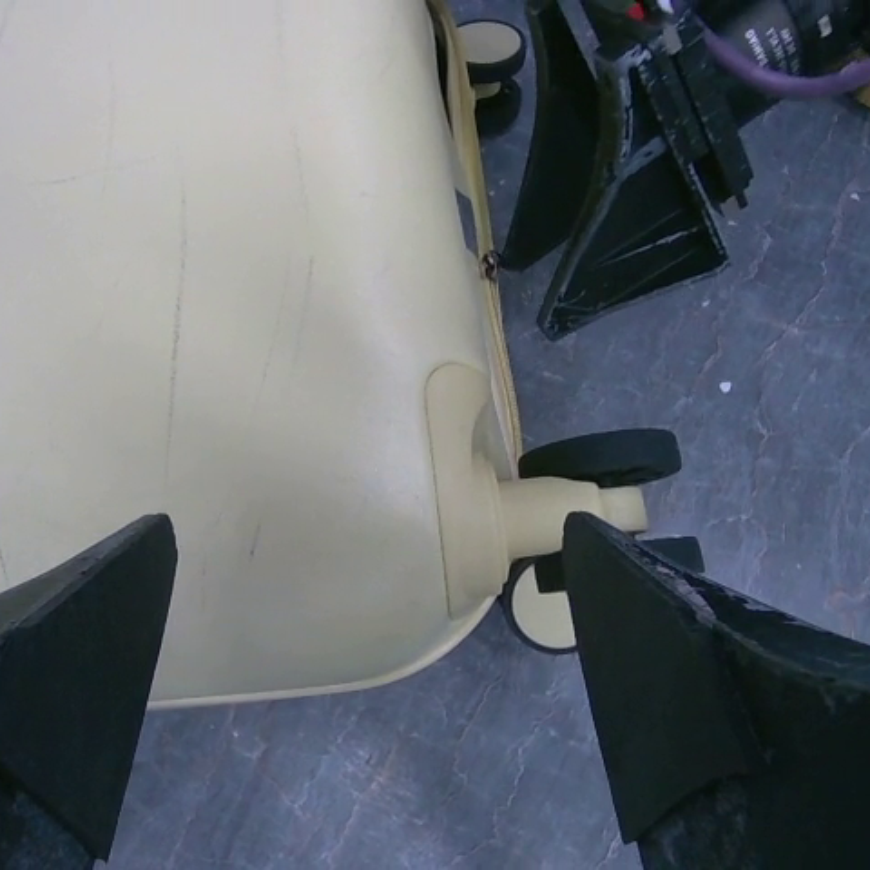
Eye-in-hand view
If the box drawn around the shell near (147, 309) is expanded until it covers the wheel near (600, 457) too, which vertical edge of the box stays where it was, the right or left one?
Left
Which direction, as seen by the camera, would carry the shell near (147, 309) toward the wheel near (600, 457) rather than away from it: left or right?
Right
